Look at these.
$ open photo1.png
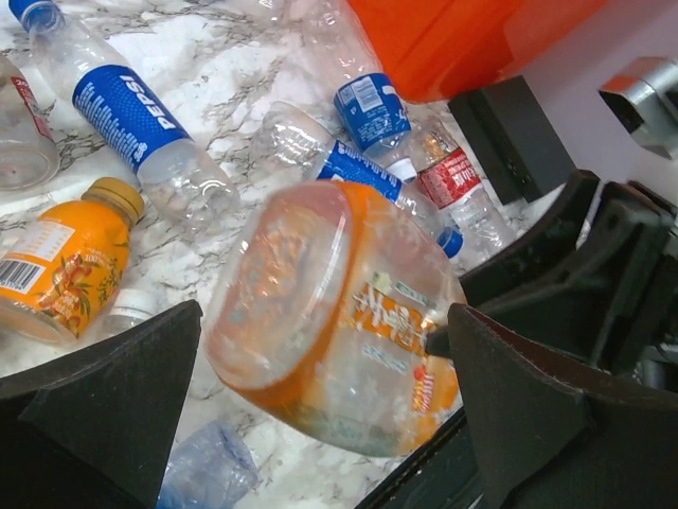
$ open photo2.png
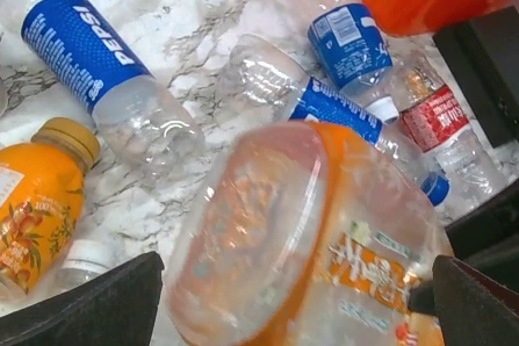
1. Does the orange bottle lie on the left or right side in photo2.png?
left
